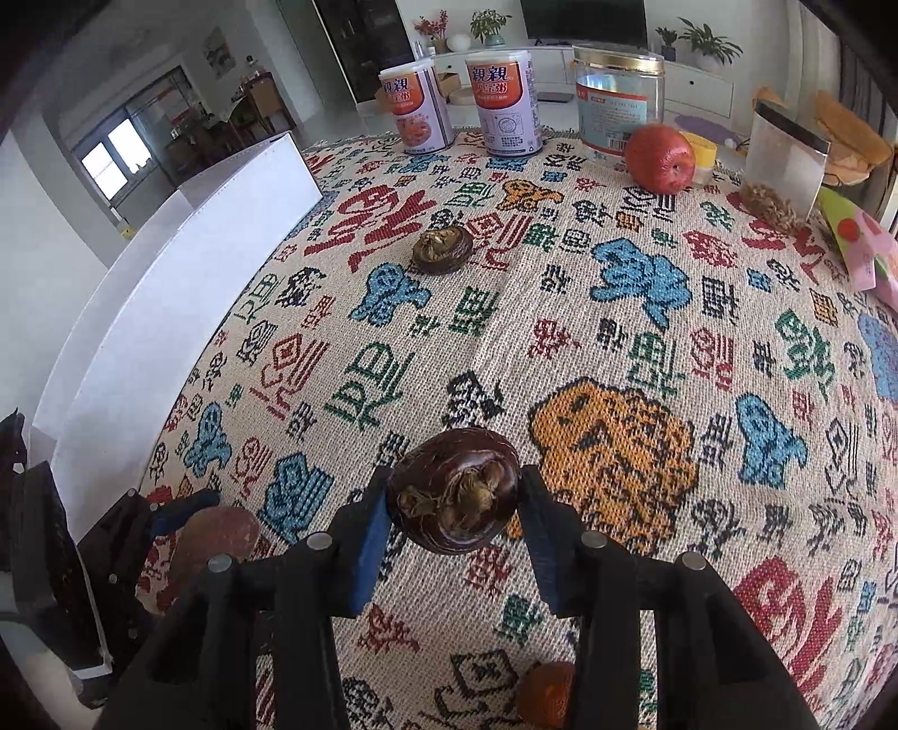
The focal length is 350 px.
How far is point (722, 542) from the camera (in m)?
0.11
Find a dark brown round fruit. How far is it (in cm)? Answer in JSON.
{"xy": [450, 490], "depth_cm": 9.7}
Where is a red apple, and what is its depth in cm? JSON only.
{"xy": [659, 155], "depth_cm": 19.4}
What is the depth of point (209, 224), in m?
0.23
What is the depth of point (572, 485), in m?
0.15
